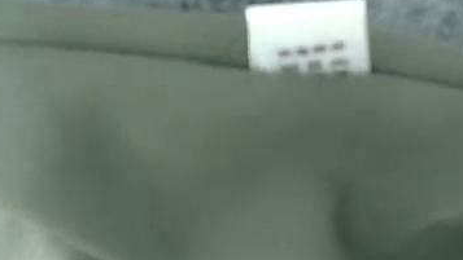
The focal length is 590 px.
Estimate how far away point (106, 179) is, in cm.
10.2
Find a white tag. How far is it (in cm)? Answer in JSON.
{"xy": [309, 36], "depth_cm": 8.9}
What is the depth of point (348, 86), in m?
0.09
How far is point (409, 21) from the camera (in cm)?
9.5
